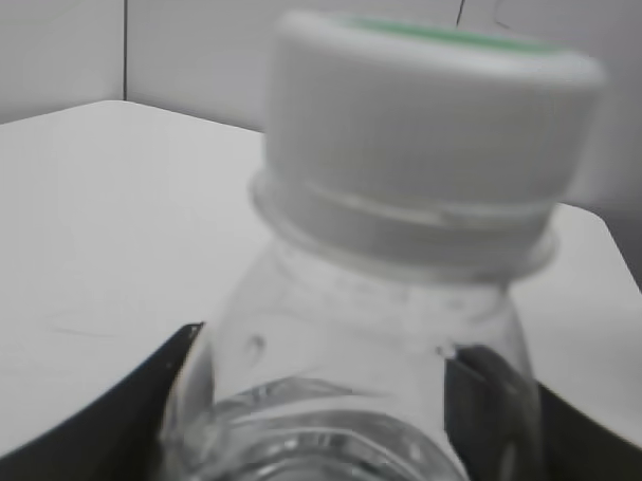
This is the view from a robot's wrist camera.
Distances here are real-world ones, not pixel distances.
### how far apart the spot at [606, 227] and the spot at [518, 292]
216 millimeters

### What's the depth to the spot at [250, 103]?
615 millimeters

### How far does the camera sit from the spot at [520, 446]?
83 millimeters

### Please tell me the depth of the spot at [606, 227] as seen from the camera.
535 millimeters

### how far away is the spot at [637, 347] from the camera in this shot
345 millimeters

### Give me the range from the camera to the spot at [518, 292].
385 millimeters

